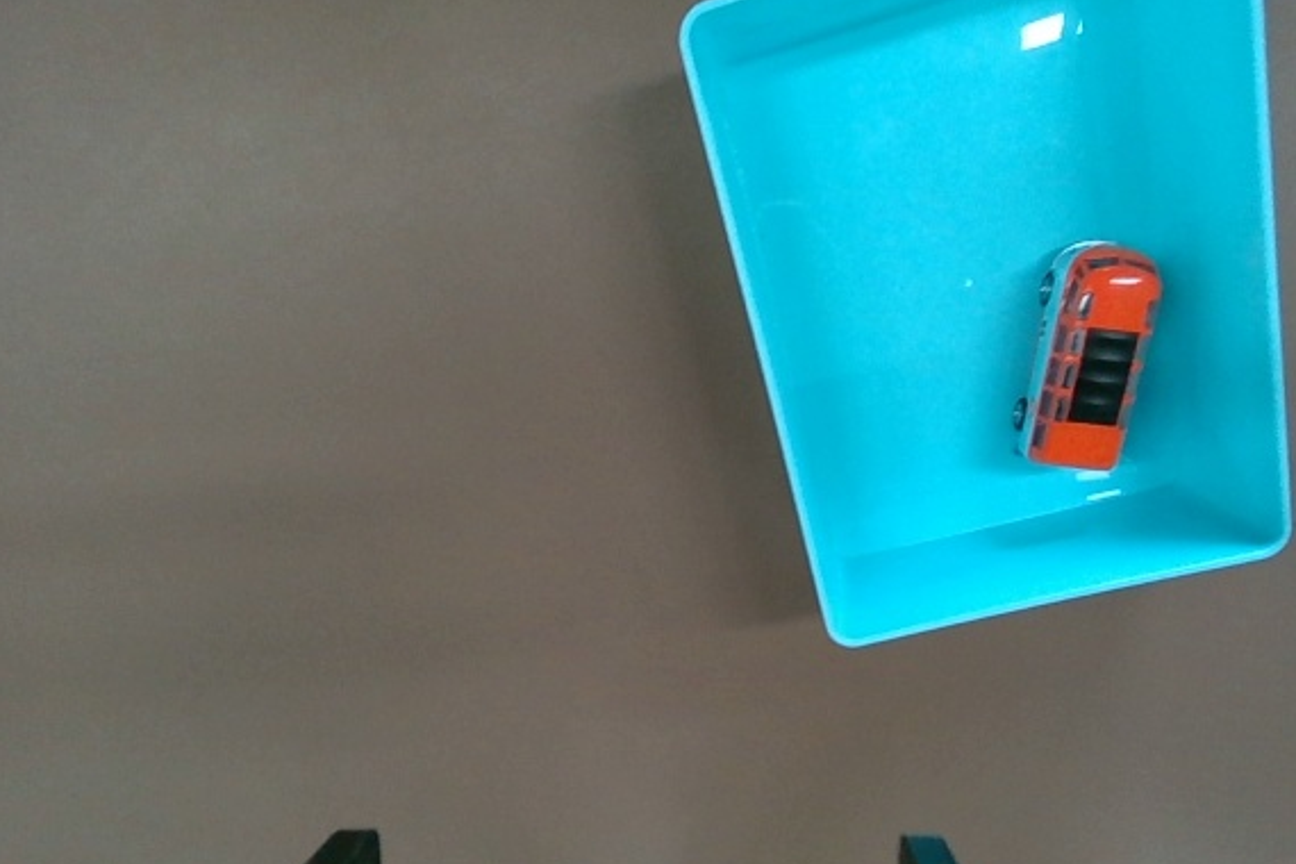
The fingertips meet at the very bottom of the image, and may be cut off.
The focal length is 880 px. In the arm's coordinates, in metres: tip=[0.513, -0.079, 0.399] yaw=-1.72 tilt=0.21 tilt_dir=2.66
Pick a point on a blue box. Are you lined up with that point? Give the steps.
Blue box: pixel (915, 144)
Spot straight below the gripper: (726, 429)
Offset right in the image: about 0.104 m
Offset up in the image: about 0.162 m
Image right, in the arm's axes = (cos(yaw), sin(yaw)) = (cos(-1.72), sin(-1.72)) = (-0.149, -0.989)
Image up, in the arm's axes = (-sin(yaw), cos(yaw)) = (0.989, -0.149)
Move = offset right * image right + offset up * image up = 0.104 * (-0.149, -0.989) + 0.162 * (0.989, -0.149) = (0.145, -0.127) m
New position = tip + move = (0.513, -0.079) + (0.145, -0.127) = (0.658, -0.206) m
Distance to move = sqrt(0.145^2 + (-0.127)^2) = 0.193 m
Lined up (within 0.02 m)? 0.193 >= 0.02, so no
